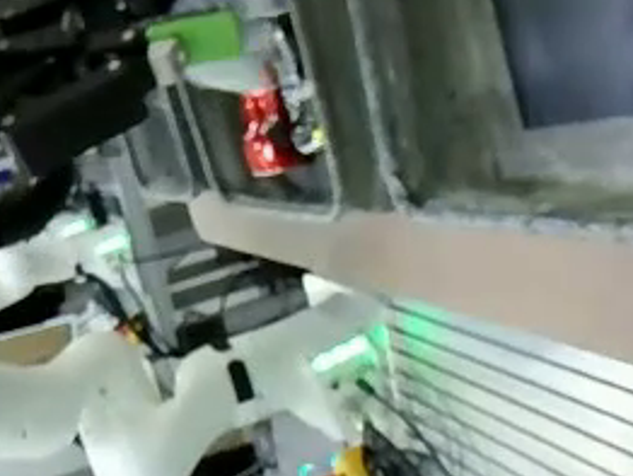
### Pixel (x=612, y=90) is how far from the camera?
Around 0.423 meters

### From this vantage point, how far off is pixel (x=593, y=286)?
Around 0.492 meters

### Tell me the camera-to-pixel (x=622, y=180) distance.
Around 0.420 meters

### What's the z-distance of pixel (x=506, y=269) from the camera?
Around 0.575 meters

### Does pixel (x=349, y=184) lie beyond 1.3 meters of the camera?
No

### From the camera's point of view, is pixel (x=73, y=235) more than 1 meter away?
Yes

